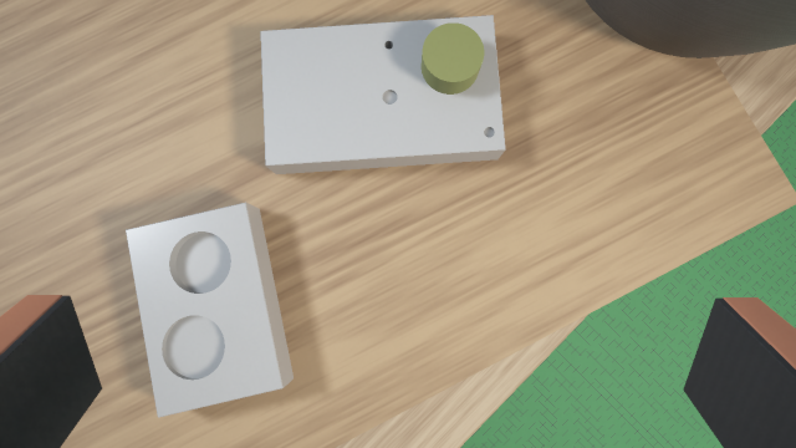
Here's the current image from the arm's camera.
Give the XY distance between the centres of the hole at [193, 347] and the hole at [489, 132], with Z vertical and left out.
approximately 22.1cm

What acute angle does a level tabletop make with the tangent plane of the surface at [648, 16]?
approximately 76°

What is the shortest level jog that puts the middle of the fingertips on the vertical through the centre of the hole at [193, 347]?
approximately 12.7cm

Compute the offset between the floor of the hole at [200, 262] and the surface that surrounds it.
approximately 0.9cm

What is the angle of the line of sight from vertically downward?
approximately 6°

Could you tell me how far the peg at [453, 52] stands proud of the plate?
approximately 2.0cm

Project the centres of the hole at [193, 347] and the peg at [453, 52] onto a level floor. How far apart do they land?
approximately 23.3cm

